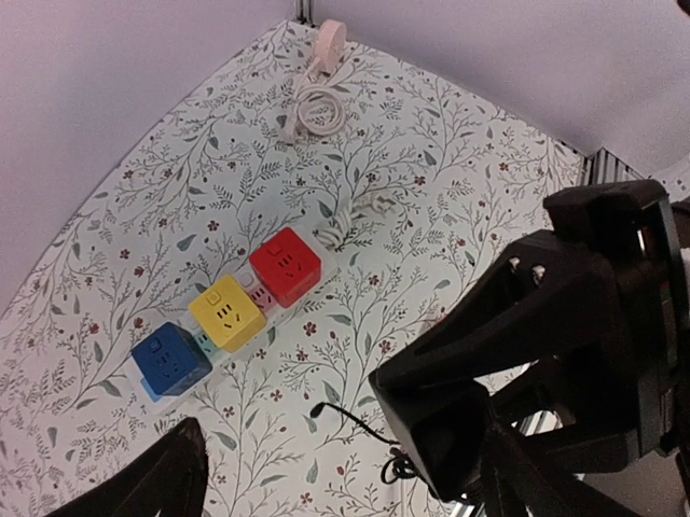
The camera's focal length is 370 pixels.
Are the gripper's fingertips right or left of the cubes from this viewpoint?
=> right
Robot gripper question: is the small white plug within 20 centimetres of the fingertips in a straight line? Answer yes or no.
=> No
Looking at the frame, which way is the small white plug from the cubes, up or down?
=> up
